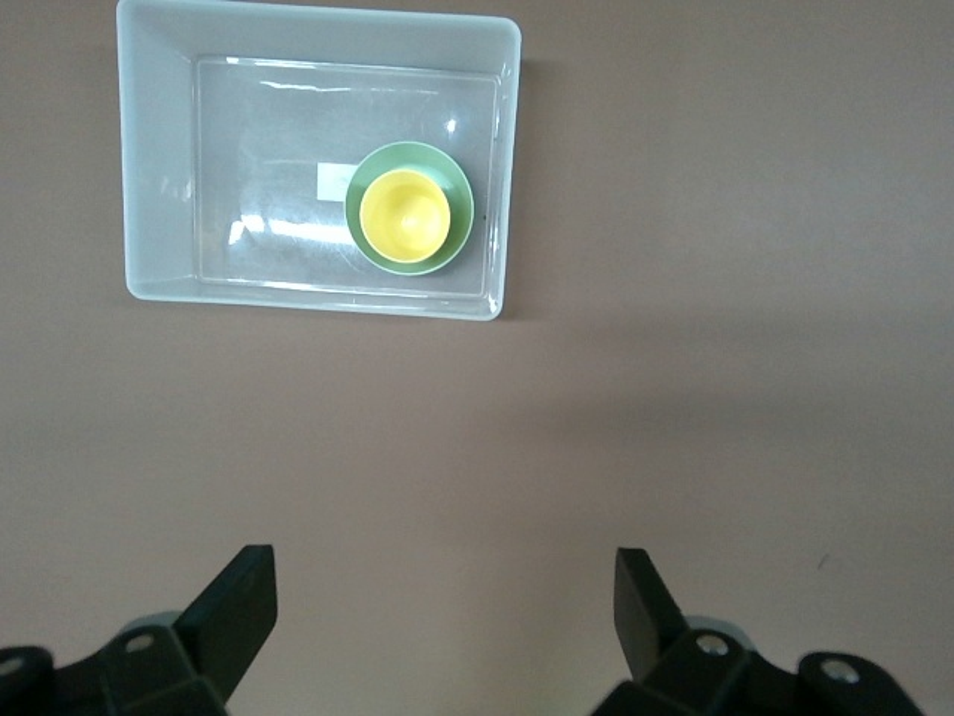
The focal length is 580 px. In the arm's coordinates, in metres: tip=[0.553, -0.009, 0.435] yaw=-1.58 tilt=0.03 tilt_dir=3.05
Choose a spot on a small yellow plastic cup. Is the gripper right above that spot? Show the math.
Small yellow plastic cup: pixel (406, 209)
Where the gripper would land: (473, 372)
Offset right in the image ≈ -0.055 m
Offset up in the image ≈ 0.157 m
Image right, in the arm's axes = (cos(yaw), sin(yaw)) = (cos(-1.58), sin(-1.58)) = (-0.009, -1.000)
Image up, in the arm's axes = (-sin(yaw), cos(yaw)) = (1.000, -0.009)
Move = offset right * image right + offset up * image up = -0.055 * (-0.009, -1.000) + 0.157 * (1.000, -0.009) = (0.157, 0.054) m
Goal = tip + move = (0.553, -0.009) + (0.157, 0.054) = (0.710, 0.045) m
Length of the move = sqrt(0.157^2 + 0.054^2) = 0.166 m
Lined up (within 0.02 m)? 0.166 >= 0.02, so no
